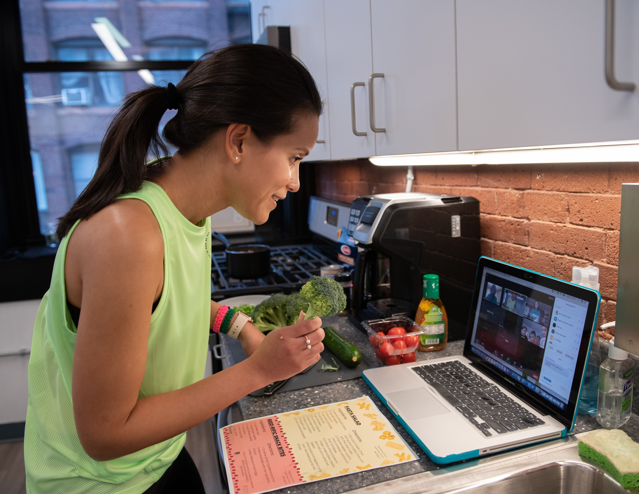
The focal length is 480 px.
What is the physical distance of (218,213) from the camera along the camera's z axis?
3393 mm

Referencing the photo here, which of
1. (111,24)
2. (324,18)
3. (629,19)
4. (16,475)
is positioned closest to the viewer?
(629,19)

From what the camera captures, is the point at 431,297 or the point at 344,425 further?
the point at 431,297

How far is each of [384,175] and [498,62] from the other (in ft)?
4.55

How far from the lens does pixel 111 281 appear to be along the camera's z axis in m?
0.69

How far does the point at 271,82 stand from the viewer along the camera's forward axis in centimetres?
85

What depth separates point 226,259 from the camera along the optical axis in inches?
101

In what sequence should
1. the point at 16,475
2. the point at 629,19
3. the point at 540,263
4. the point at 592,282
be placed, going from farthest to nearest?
1. the point at 16,475
2. the point at 540,263
3. the point at 592,282
4. the point at 629,19

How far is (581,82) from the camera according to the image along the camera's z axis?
703mm

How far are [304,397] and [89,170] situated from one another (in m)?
2.75

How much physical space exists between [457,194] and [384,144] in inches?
19.4

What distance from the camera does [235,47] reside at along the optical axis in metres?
0.86

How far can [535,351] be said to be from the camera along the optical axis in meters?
1.03

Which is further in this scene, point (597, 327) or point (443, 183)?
point (443, 183)

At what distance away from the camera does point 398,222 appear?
1389mm

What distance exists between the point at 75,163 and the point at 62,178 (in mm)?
132

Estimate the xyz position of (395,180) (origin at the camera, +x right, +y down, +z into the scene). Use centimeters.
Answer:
(34, -30, 213)

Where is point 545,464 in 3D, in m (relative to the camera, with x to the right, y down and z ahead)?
(0.41, 0.40, 0.87)

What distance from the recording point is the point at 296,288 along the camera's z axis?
2.14m

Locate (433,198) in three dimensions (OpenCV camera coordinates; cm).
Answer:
(34, -14, 144)

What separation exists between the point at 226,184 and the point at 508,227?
0.93 m

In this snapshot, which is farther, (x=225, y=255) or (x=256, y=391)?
(x=225, y=255)

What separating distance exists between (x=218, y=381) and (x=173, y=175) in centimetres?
38
